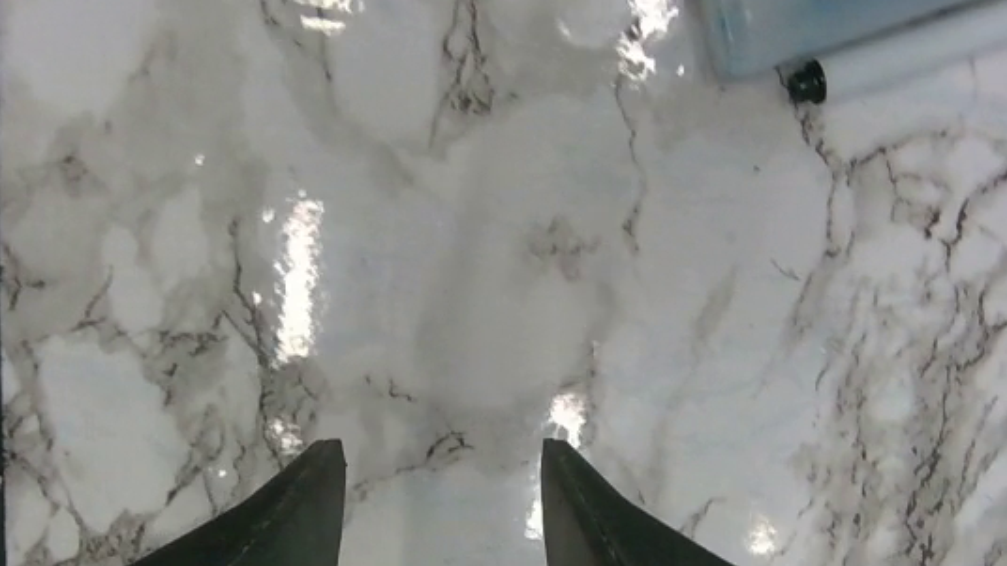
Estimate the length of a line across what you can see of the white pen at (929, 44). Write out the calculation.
Actual size ≈ 1.1 cm
Edges: (922, 22), (937, 67)
Size in pixels = sqrt((937 - 922)^2 + (67 - 22)^2) = 47 px
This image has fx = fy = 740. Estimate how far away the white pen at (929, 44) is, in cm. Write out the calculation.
Distance = focal length * actual size / size in pixels = 740 * 1.1 / 47 = 17.3 cm
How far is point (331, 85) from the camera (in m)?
0.17
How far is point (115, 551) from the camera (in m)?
0.21
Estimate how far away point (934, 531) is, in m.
0.20
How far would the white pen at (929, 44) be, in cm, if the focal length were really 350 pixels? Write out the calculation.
Distance = focal length * actual size / size in pixels = 350 * 1.1 / 47 = 8.2 cm
